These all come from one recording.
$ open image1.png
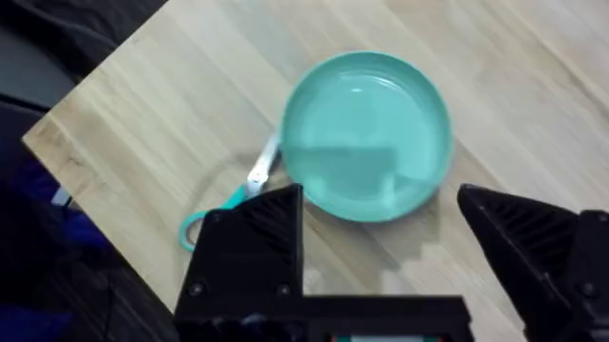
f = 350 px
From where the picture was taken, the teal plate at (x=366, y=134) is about 38.8 cm away.
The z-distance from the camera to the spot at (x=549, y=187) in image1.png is 37.5 cm.
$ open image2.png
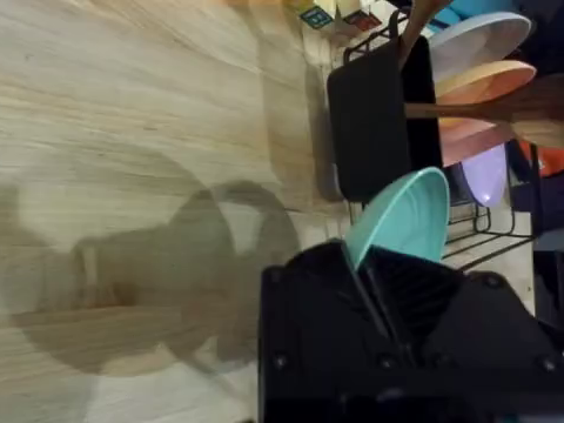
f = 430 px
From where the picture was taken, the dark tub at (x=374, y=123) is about 42.1 cm away.
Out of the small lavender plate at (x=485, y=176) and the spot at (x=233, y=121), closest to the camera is the spot at (x=233, y=121).
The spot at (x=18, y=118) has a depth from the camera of 28.6 cm.
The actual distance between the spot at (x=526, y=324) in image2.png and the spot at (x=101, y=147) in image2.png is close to 29.9 cm.
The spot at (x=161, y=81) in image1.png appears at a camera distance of 40.5 cm.
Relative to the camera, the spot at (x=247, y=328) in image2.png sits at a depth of 41.2 cm.
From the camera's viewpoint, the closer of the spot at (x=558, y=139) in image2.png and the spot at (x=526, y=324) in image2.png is the spot at (x=526, y=324) in image2.png.
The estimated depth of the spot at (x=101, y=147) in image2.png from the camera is 32.6 cm.
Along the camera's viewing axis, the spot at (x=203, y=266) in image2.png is 38.3 cm out.
